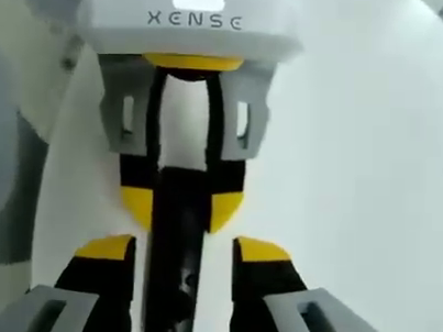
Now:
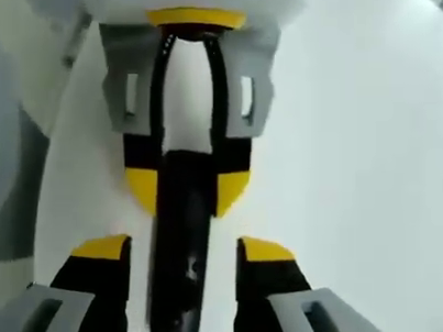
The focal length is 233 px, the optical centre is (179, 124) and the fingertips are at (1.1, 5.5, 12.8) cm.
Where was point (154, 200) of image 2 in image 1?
[149, 216]
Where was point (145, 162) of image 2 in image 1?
[141, 182]
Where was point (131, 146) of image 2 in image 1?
[127, 166]
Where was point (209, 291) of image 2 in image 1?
[202, 302]
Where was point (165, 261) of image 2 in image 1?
[159, 275]
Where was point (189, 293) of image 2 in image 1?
[183, 305]
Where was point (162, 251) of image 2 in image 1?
[156, 265]
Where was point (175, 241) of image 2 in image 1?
[168, 256]
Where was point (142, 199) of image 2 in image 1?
[138, 214]
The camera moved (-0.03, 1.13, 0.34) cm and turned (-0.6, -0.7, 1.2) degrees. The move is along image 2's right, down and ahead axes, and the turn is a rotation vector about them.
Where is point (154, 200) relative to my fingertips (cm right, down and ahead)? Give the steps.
Match in image 1: (149, 216)
Lens distortion: too large to triangulate
Estimated depth ≈ 14.9 cm
Right of the camera ≈ -1.7 cm
Down from the camera ≈ 5.1 cm
Offset = (right, down, depth) - fingertips = (-1.7, 5.1, 14.9) - (1.1, 5.5, 12.8) = (-2.8, -0.4, 2.1) cm
Between the fingers? no
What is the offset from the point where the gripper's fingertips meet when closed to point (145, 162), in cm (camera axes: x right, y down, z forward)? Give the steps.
Match in image 1: (141, 182)
Lens distortion: small
Without the rotation = (141, 182) rotated by (0.6, 0.7, -1.2) degrees = (145, 180)
Shift in y = 180 - 162 = 18 px
Pixels from centre = 180 - 124 = 56 px
Depth = (focal length * move down - pixels from centre * move ahead) / shift = (233 * 1.13 - 56 * 0.34) / 18 = (263.29 - 19.04) / 18 = 244.25 / 18 = 13.6 cm
Right of the camera = (x - centre x) * depth / focal length = (145 - 179) * 13.6 / 233 = -2.0 cm
Down from the camera = (y - centre y) * depth / focal length = (162 - 124) * 13.6 / 233 = 2.2 cm
Offset = (right, down, depth) - fingertips = (-2.0, 2.2, 13.6) - (1.1, 5.5, 12.8) = (-3.1, -3.3, 0.8) cm
Between the fingers? no
